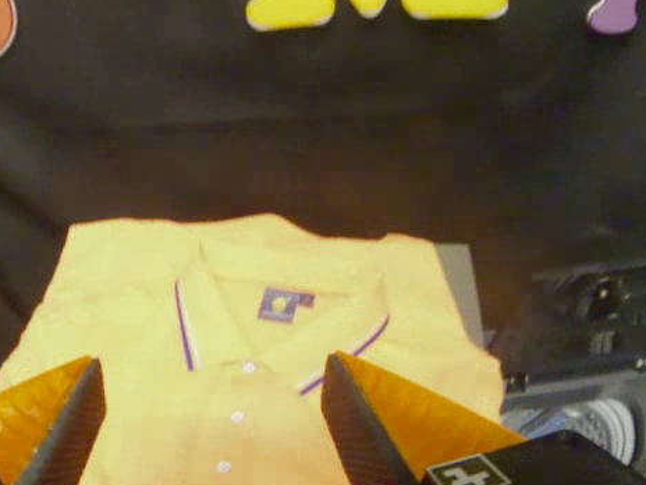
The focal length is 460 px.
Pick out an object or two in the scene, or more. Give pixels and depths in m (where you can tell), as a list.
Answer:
- yellow polo shirt (237, 378): 0.300 m
- black cloth wall (153, 141): 0.642 m
- counter (462, 273): 0.373 m
- washing machine (606, 406)

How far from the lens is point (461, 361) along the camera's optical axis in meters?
0.31

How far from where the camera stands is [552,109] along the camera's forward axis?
622 millimetres

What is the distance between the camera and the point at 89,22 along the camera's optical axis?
1.550 ft

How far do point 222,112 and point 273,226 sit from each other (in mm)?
283

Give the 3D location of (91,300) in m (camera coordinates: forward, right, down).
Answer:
(0.340, -0.188, 0.059)

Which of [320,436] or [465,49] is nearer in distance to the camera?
[320,436]

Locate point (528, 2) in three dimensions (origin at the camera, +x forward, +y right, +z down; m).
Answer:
(0.478, 0.292, -0.340)

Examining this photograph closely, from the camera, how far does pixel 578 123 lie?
64.5 cm

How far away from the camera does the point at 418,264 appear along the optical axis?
38.4 centimetres

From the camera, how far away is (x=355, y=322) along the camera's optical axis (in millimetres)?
342

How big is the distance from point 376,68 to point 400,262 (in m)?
0.32

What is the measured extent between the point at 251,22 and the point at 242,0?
3.5cm

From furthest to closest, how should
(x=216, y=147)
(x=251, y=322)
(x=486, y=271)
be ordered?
(x=486, y=271) > (x=216, y=147) > (x=251, y=322)

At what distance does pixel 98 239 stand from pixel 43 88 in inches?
14.22

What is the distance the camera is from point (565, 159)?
2.311 ft

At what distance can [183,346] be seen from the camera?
316 millimetres

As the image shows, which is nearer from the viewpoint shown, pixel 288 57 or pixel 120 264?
pixel 120 264
